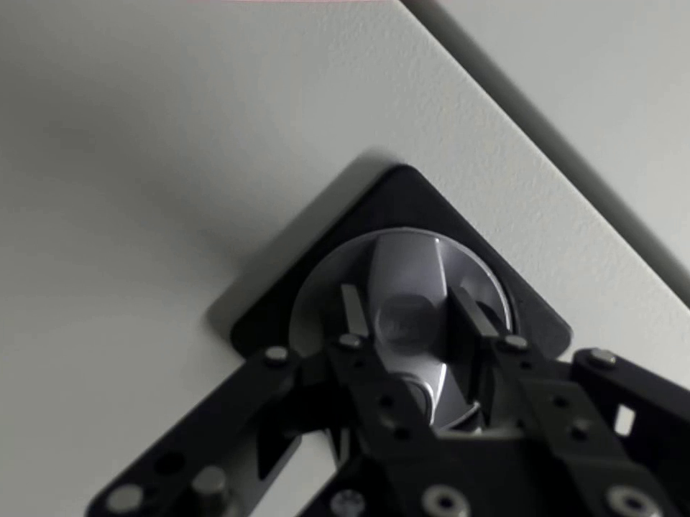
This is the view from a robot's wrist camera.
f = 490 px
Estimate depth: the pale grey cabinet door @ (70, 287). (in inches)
Approximately 6.6 in.
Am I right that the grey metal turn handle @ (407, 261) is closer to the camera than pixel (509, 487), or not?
no
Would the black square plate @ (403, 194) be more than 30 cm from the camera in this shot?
no
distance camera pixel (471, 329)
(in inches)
Depth: 5.6 in.
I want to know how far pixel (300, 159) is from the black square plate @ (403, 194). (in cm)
My estimate is 3.8 cm.
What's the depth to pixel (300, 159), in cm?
Close to 16.9 cm.
